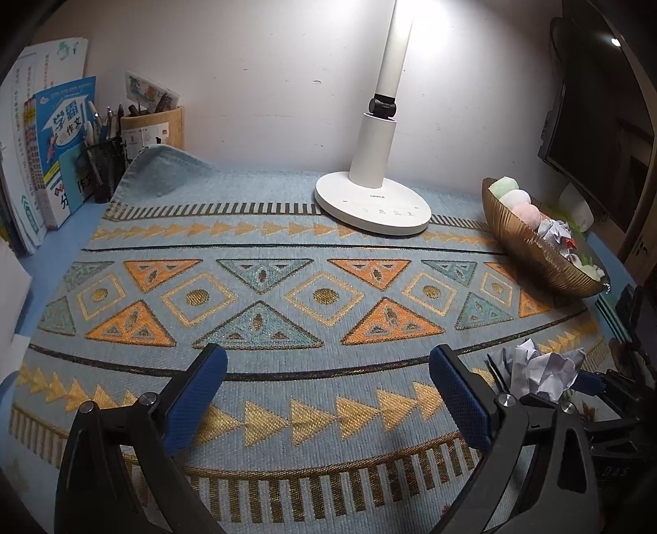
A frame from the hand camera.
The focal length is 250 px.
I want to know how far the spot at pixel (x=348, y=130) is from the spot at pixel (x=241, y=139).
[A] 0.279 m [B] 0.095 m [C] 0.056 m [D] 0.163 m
[D]
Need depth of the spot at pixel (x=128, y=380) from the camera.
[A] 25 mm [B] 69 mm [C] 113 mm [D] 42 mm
[C]
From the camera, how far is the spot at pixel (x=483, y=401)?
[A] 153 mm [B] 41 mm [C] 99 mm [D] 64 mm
[D]
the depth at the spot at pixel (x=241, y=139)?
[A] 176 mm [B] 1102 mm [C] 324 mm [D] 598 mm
[C]
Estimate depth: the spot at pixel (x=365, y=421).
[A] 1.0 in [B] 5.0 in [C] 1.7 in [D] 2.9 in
[B]
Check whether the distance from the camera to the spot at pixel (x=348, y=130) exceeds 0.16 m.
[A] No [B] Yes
[B]
